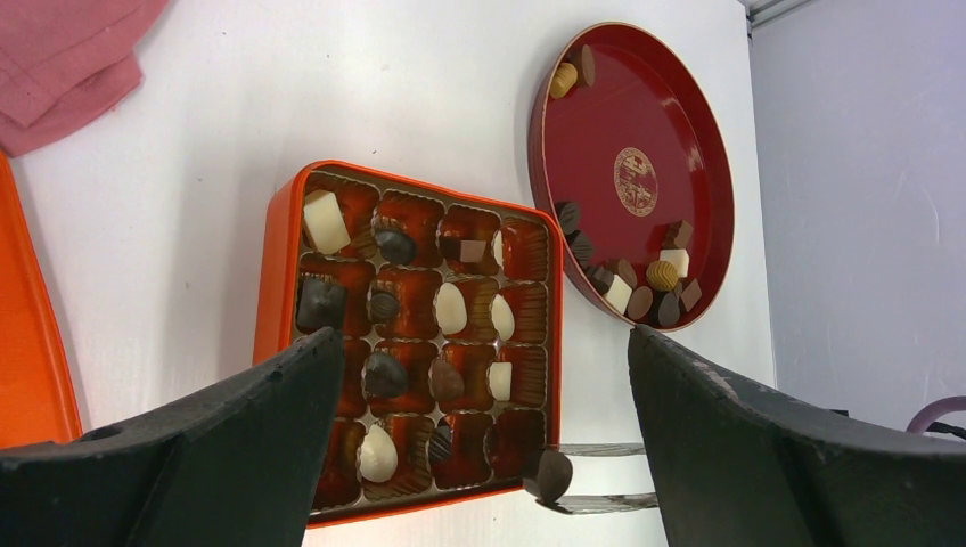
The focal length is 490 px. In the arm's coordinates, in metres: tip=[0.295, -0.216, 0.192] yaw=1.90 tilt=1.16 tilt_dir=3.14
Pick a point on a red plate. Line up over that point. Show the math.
Red plate: at (635, 120)
Spot straight below the gripper: (304, 347)
Gap right in the image ≈ 0.313 m
Gap up in the image ≈ 0.233 m
Image right, in the arm's axes = (cos(yaw), sin(yaw)) = (cos(1.90), sin(1.90)) = (-0.323, 0.946)
Image up, in the arm's axes = (-sin(yaw), cos(yaw)) = (-0.946, -0.323)
Move = gap right × image right + gap up × image up = 0.313 × (-0.323, 0.946) + 0.233 × (-0.946, -0.323) = (-0.322, 0.221) m
Goal = tip + move = (0.295, -0.216) + (-0.322, 0.221) = (-0.027, 0.005) m
Length of the move = √((-0.322)² + 0.221²) = 0.391 m
Lined up to begin with (within 0.02 m)? 0.391 ≥ 0.02, so no
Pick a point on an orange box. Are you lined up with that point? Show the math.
Orange box: at (498, 430)
Spot straight below the gripper: (304, 347)
Gap right in the image ≈ 0.117 m
Gap up in the image ≈ -0.054 m
Image right, in the arm's axes = (cos(yaw), sin(yaw)) = (cos(1.90), sin(1.90)) = (-0.323, 0.946)
Image up, in the arm's axes = (-sin(yaw), cos(yaw)) = (-0.946, -0.323)
Move = gap right × image right + gap up × image up = 0.117 × (-0.323, 0.946) + (-0.054) × (-0.946, -0.323) = (0.013, 0.128) m
Goal = tip + move = (0.295, -0.216) + (0.013, 0.128) = (0.308, -0.088) m
Length of the move = √(0.013² + 0.128²) = 0.129 m
Lined up (within 0.02 m)? 0.129 ≥ 0.02, so no
